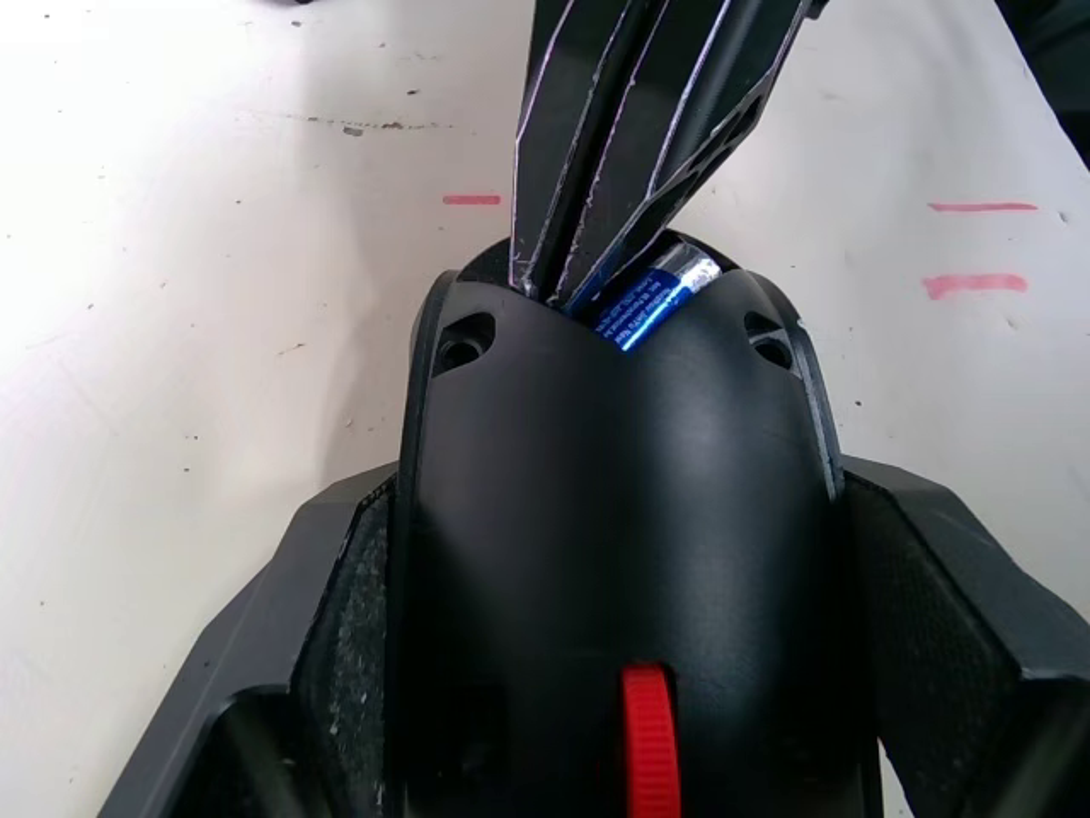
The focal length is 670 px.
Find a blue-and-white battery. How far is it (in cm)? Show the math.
Position in the image: (683, 271)
Edge pixels: (605, 336), (704, 253)
Span in pixels = sqrt((704 - 605)^2 + (336 - 253)^2) = 129 px
Real span ≈ 1.8 cm
Depth = focal length * real span / span in pixels = 670 * 1.8 / 129 = 9.3 cm
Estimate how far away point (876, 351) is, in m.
0.129
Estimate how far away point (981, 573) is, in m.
0.065
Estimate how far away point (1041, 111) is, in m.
0.157
